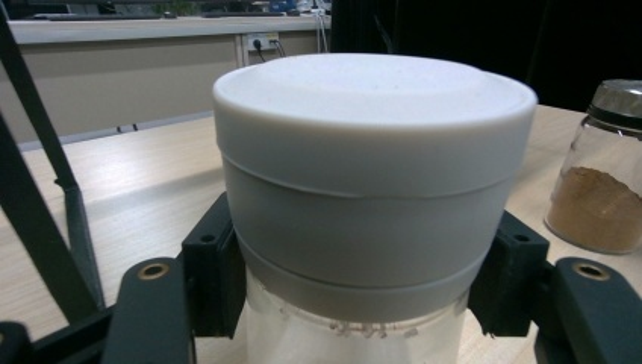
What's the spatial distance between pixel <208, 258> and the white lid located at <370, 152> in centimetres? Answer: 4.6 cm.
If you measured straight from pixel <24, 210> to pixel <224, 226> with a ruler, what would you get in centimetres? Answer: 10.6 cm.
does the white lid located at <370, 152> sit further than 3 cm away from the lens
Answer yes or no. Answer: Yes.
